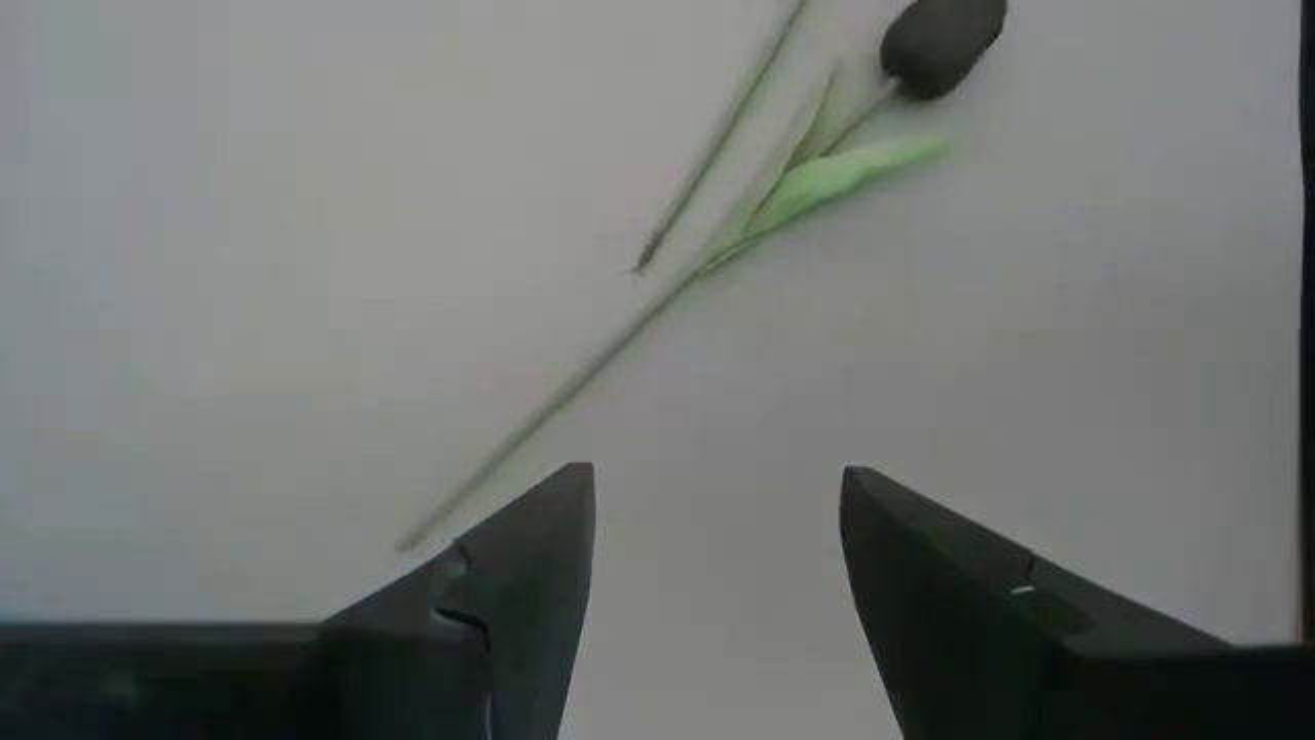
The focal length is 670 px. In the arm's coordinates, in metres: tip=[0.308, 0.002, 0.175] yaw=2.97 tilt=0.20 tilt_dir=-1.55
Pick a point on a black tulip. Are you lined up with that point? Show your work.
Black tulip: pixel (942, 31)
Going straight down, the gripper lands at: (701, 346)
Offset right in the image ≈ 0.090 m
Offset up in the image ≈ 0.124 m
Image right, in the arm's axes = (cos(yaw), sin(yaw)) = (cos(2.97), sin(2.97)) = (-0.985, 0.171)
Image up, in the arm's axes = (-sin(yaw), cos(yaw)) = (-0.171, -0.985)
Move = offset right · image right + offset up · image up = 0.090 · (-0.985, 0.171) + 0.124 · (-0.171, -0.985) = (-0.110, -0.107) m
Goal = tip + move = (0.308, 0.002) + (-0.110, -0.107) = (0.198, -0.105) m
Distance to move = √((-0.110)² + (-0.107)²) = 0.153 m
Lined up (within 0.02 m)? 0.153 ≥ 0.02, so no
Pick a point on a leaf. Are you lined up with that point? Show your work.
Leaf: pixel (824, 177)
Going straight down, the gripper lands at: (701, 346)
Offset right in the image ≈ 0.050 m
Offset up in the image ≈ 0.072 m
Image right, in the arm's axes = (cos(yaw), sin(yaw)) = (cos(2.97), sin(2.97)) = (-0.985, 0.171)
Image up, in the arm's axes = (-sin(yaw), cos(yaw)) = (-0.171, -0.985)
Move = offset right · image right + offset up · image up = 0.050 · (-0.985, 0.171) + 0.072 · (-0.171, -0.985) = (-0.062, -0.062) m
Goal = tip + move = (0.308, 0.002) + (-0.062, -0.062) = (0.246, -0.060) m
Distance to move = √((-0.062)² + (-0.062)²) = 0.088 m
Lined up (within 0.02 m)? 0.088 ≥ 0.02, so no
